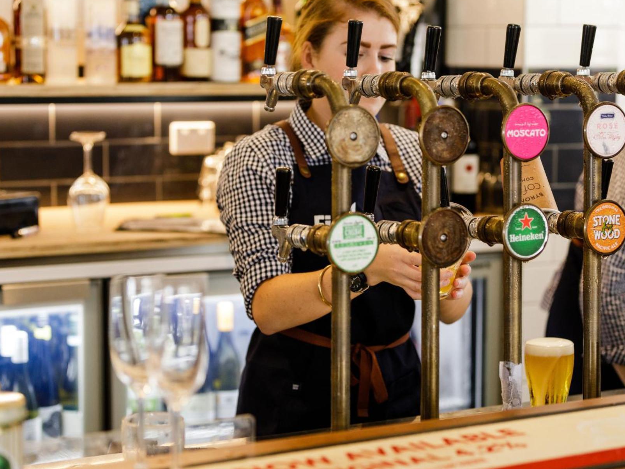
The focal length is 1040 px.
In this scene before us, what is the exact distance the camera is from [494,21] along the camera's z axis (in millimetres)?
3725

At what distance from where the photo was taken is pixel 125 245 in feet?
9.88

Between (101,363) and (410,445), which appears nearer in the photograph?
(410,445)

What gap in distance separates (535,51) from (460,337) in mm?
1032

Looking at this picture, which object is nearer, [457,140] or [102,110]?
[457,140]

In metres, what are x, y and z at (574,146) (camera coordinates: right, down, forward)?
(0.95, -0.32, 3.77)

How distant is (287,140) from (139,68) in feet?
4.97

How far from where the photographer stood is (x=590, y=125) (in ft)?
4.46

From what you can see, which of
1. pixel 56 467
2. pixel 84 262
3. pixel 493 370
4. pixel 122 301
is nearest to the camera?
pixel 122 301

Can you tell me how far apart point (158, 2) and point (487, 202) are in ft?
4.47

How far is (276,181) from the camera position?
1290 millimetres

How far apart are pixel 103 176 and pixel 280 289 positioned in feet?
6.86

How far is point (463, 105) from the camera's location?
3.97 metres

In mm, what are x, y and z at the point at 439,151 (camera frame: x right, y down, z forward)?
(150, -98, 1229)

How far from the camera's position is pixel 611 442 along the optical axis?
1177 mm

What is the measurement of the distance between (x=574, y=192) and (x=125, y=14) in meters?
1.76

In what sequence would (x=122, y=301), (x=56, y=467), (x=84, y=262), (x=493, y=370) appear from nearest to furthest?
(x=122, y=301) < (x=56, y=467) < (x=84, y=262) < (x=493, y=370)

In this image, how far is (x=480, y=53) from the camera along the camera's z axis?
3.80m

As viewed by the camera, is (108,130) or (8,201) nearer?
(8,201)

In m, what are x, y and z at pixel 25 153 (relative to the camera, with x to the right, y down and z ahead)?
(-0.99, -0.28, 3.58)

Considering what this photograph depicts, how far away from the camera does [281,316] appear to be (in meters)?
1.78

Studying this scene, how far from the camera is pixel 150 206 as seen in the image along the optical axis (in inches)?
148

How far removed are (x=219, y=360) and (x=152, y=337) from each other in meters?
2.35
